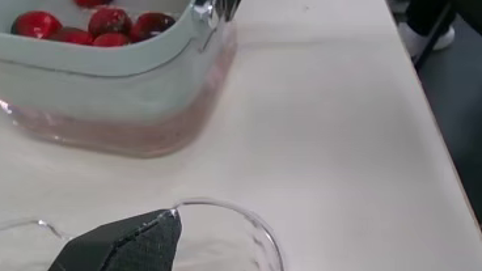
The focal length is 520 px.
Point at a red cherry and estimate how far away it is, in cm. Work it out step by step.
Position in the image: (34, 24)
Edge pixels: (14, 20), (60, 28)
Apparent span = √((60 − 14)² + (28 − 20)²) = 47 px
Physical span ≈ 3.0 cm
Depth = focal length × physical span / apparent span = 520 × 3.0 / 47 = 33.2 cm
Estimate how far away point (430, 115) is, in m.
0.38
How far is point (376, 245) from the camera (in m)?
0.30
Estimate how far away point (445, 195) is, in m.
0.33
